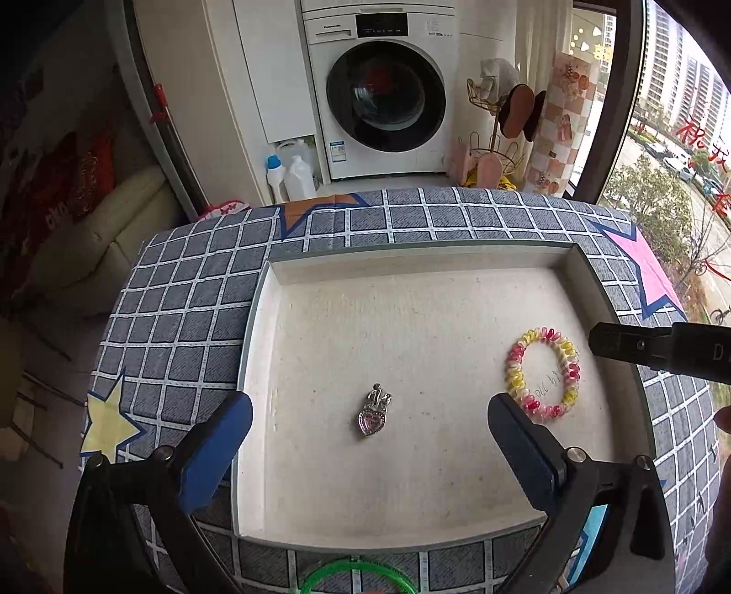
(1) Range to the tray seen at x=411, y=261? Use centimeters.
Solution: Around 23.4 cm
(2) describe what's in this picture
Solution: A gripper's dark fingers reach over a shallow tray holding a beaded bracelet and a small silver heart charm, on a table with a checked cloth, with a washing machine and a window behind.
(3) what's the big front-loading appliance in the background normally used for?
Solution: Washing clothes
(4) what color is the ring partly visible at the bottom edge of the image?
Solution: Green
